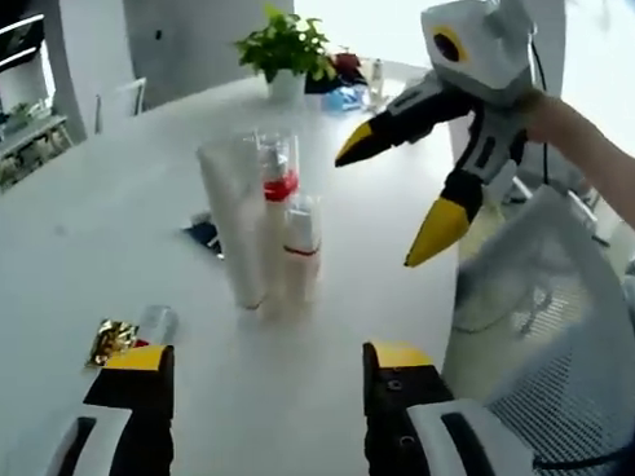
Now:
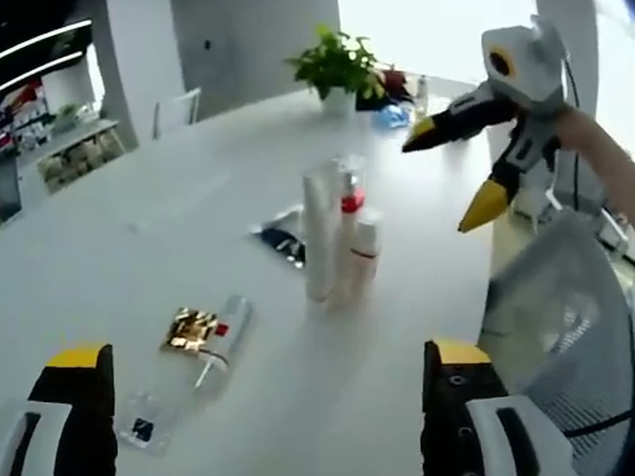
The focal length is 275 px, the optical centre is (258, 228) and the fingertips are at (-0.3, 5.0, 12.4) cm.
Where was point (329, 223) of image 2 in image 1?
[245, 212]
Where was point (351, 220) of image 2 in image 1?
[279, 210]
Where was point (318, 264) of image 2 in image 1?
[238, 263]
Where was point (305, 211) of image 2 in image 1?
[212, 197]
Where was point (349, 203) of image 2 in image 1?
[277, 189]
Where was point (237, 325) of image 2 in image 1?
[158, 340]
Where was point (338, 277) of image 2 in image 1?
[269, 279]
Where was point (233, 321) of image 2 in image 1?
[153, 335]
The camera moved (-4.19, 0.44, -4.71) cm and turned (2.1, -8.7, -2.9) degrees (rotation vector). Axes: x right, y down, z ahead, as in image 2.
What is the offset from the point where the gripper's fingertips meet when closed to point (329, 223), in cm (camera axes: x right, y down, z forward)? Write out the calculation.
Same point in image 1: (245, 212)
Lens distortion: small
Corrected for the turn = (245, 212) rotated by (-2.1, 8.7, 2.9) degrees = (287, 222)
Shift in x = 287 − 329 = -42 px
Pixels from centre = 287 − 258 = 29 px
Depth = (focal length × move right − pixels from centre × move ahead) / shift = (275 × (-4.19) − 29 × (-4.71)) / (-42) = (-1152.25 − (-136.59)) / (-42) = -1015.66 / (-42) = 24.2 cm
Right of the camera = (x − centre x) × depth / focal length = (329 − 258) × 24.2 / 275 = 6.2 cm
Down from the camera = (y − centre y) × depth / focal length = (223 − 228) × 24.2 / 275 = -0.4 cm
Offset = (right, down, depth) − fingertips = (6.2, -0.4, 24.2) − (-0.3, 5.0, 12.4) = (6.5, -5.4, 11.8) cm
Between the fingers? no
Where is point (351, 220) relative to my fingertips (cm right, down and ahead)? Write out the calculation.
Same point in image 1: (279, 210)
Lens distortion: too large to triangulate
Estimated depth ≈ 26.5 cm
Right of the camera ≈ 9.3 cm
Down from the camera ≈ -0.8 cm
Offset = (right, down, depth) − fingertips = (9.3, -0.8, 26.5) − (-0.3, 5.0, 12.4) = (9.6, -5.8, 14.1) cm
Between the fingers? no
